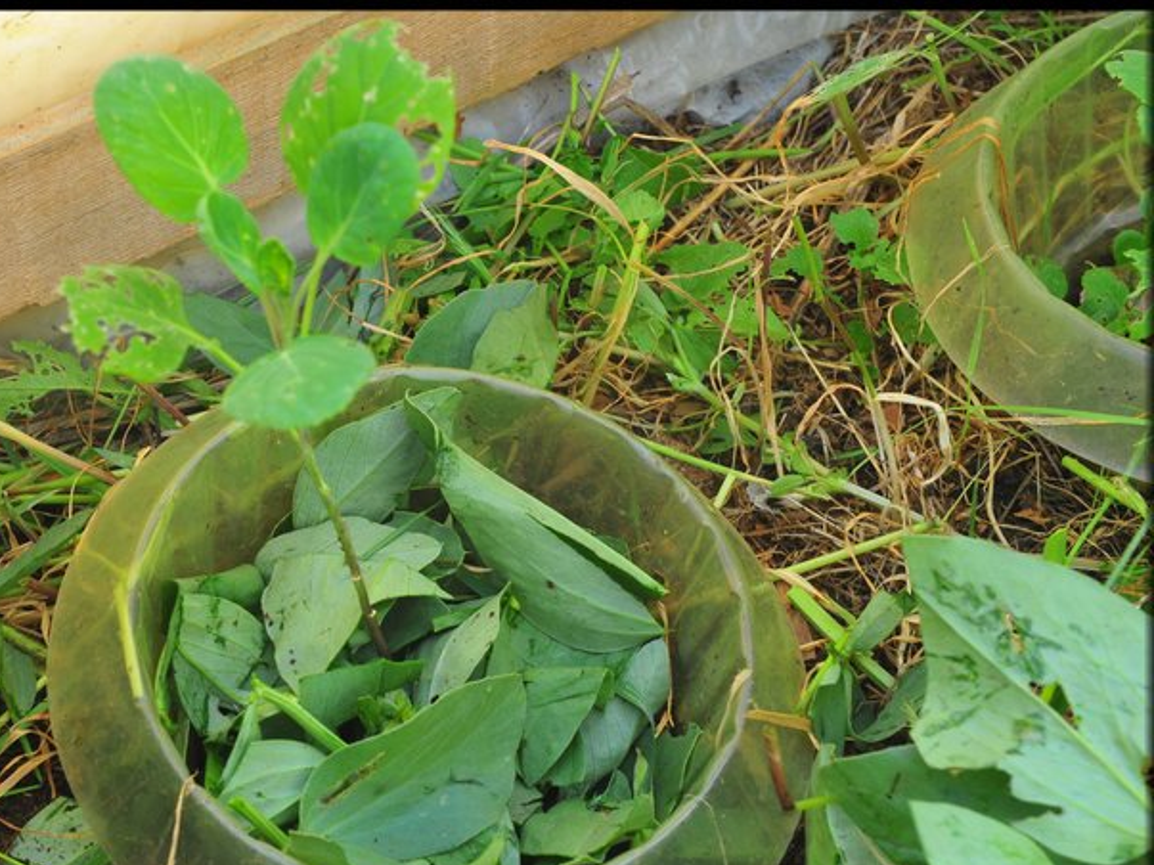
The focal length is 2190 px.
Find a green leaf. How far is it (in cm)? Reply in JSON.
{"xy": [548, 559], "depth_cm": 56.6}
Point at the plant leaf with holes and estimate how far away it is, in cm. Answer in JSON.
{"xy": [423, 776], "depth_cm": 52.9}
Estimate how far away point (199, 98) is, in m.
0.47
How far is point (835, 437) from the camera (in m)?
0.68
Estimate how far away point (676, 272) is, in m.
0.70
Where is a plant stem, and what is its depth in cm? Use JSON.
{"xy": [345, 544], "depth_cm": 53.7}
